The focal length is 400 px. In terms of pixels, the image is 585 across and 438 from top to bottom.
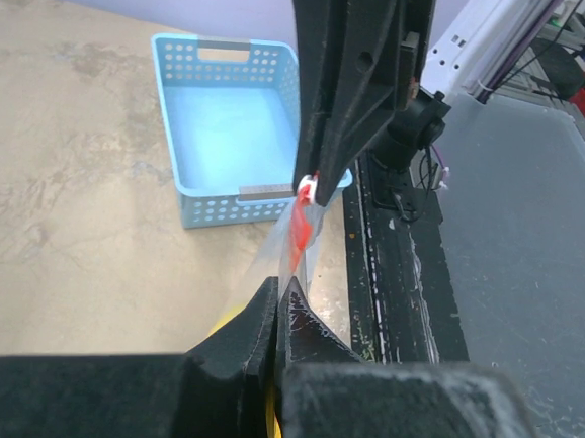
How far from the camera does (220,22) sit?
0.75m

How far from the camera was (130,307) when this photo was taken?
41.0cm

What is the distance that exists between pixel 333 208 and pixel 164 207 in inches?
8.95

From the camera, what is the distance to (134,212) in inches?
18.75

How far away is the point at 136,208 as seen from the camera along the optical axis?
1.574 feet

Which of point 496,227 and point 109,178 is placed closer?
point 109,178

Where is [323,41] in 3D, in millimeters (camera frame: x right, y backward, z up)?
(15, -191, 87)

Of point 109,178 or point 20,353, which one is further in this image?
point 109,178

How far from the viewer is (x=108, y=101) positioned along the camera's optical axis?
0.57 metres

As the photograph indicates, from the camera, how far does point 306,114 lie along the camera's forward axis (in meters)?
0.21

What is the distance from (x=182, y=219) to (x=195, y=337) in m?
0.14

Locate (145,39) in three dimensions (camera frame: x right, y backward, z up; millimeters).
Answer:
(-254, -680, 309)

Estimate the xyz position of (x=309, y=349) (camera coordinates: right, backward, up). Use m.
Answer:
(0.003, -0.080, -0.027)

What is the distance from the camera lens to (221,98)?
0.63 meters

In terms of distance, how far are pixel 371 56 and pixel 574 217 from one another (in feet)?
2.21

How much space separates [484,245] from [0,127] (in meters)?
0.68

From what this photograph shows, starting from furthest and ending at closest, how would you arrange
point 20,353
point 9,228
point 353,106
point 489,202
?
point 489,202 → point 9,228 → point 20,353 → point 353,106

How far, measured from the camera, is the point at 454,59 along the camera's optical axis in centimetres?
47.8

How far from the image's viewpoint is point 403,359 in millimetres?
446

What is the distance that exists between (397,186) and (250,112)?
26.0 centimetres

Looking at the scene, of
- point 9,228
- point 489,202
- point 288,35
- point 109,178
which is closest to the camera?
point 9,228

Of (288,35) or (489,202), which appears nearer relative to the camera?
(489,202)

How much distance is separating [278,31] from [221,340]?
2.568ft
